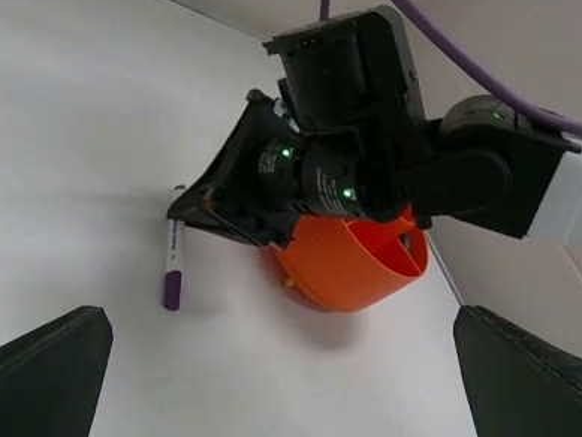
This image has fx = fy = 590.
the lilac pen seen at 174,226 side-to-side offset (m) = 0.098 left
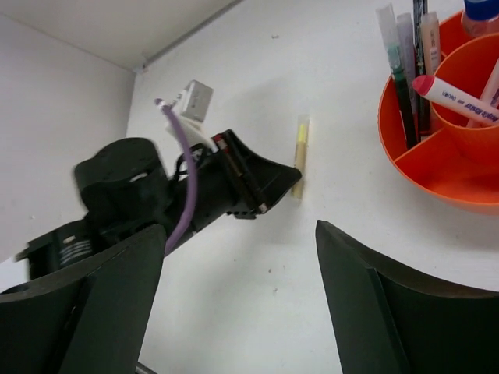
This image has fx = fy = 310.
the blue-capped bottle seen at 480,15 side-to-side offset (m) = 0.151 right
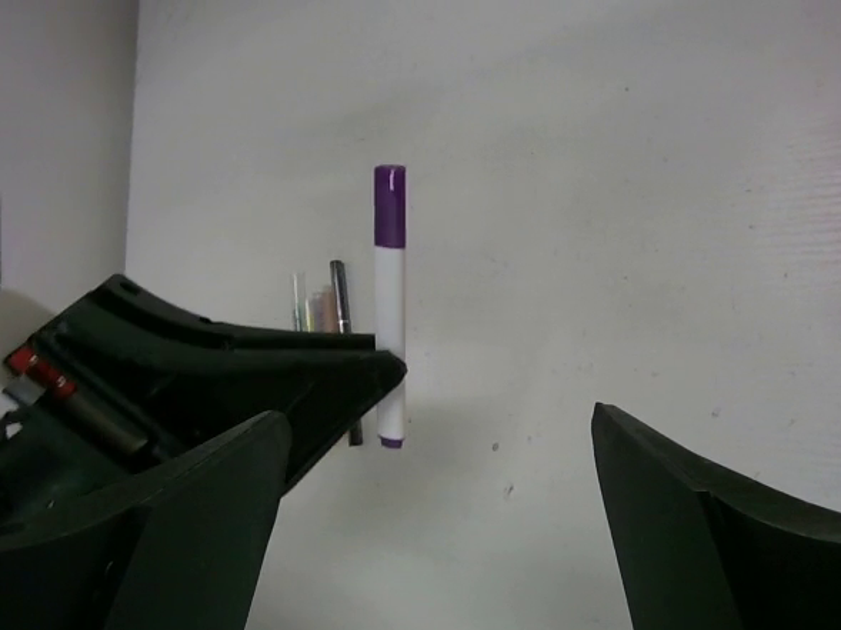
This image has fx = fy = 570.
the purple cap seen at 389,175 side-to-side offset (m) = 0.020 left
